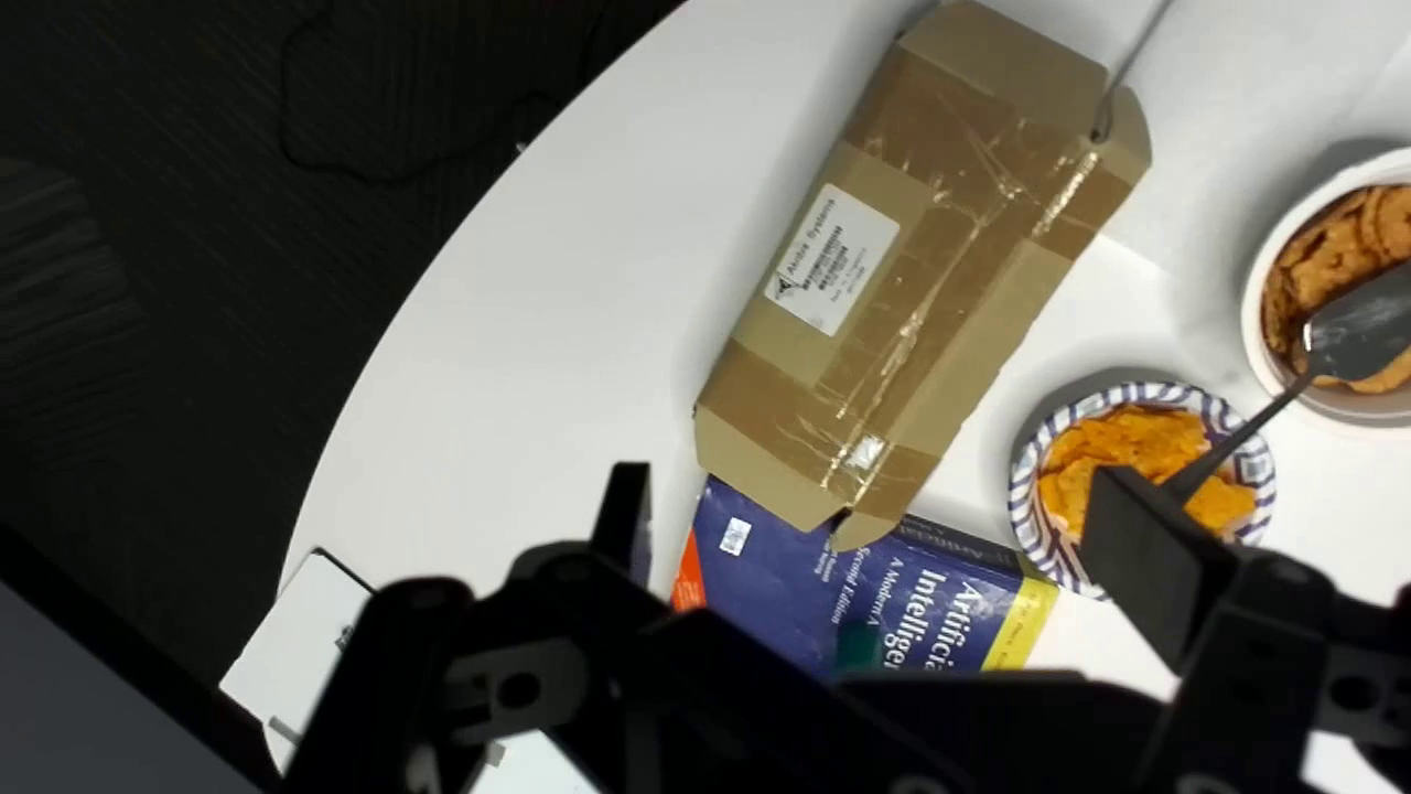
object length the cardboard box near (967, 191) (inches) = 12
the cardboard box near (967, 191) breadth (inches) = 6
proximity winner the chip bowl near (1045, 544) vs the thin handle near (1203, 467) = thin handle
